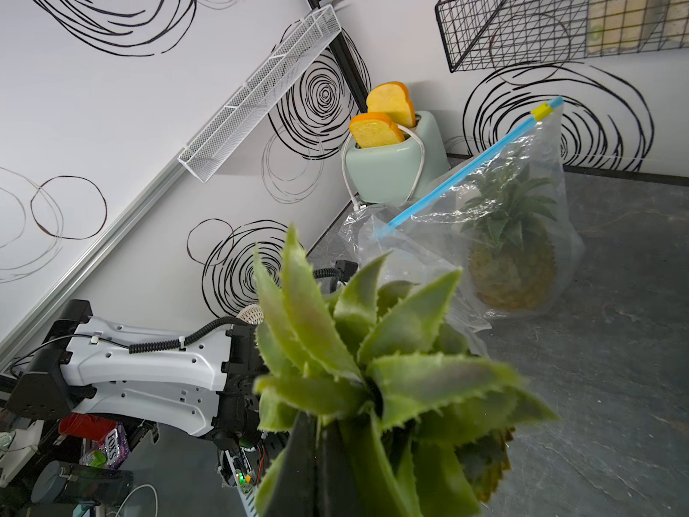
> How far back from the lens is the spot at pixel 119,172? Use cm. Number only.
54.3
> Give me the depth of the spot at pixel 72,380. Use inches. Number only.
11.5
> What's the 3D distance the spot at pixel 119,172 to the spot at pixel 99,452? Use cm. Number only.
74.0
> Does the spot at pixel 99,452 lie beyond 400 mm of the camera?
yes
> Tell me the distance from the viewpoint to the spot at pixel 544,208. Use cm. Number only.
35.5
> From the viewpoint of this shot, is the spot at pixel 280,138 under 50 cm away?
no
